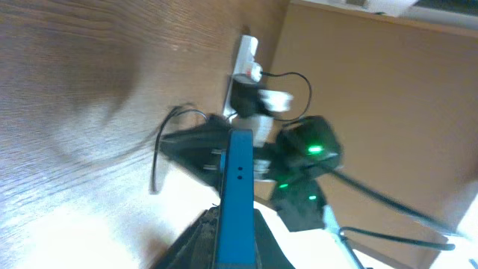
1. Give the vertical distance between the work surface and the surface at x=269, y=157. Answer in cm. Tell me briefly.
The surface at x=269, y=157 is 18.1 cm above the work surface.
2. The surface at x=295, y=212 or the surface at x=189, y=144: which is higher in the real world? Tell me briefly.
Of the surface at x=295, y=212 and the surface at x=189, y=144, the surface at x=295, y=212 is higher.
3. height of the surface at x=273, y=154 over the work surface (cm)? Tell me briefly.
Measured up from the work surface, the surface at x=273, y=154 is at 18.4 cm.
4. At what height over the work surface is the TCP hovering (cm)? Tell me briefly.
To bring its tips level with the work surface, the hand must descend 20.1 cm.
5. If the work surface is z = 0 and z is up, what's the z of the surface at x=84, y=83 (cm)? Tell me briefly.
Measured up from the work surface, the surface at x=84, y=83 is at 0.0 cm.
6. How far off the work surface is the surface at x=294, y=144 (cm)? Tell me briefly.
The surface at x=294, y=144 is 20.5 cm above the work surface.
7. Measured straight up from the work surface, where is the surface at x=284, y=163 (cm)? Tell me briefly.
The surface at x=284, y=163 is 20.1 cm above the work surface.
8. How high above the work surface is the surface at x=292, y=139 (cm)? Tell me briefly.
The surface at x=292, y=139 is 20.1 cm above the work surface.
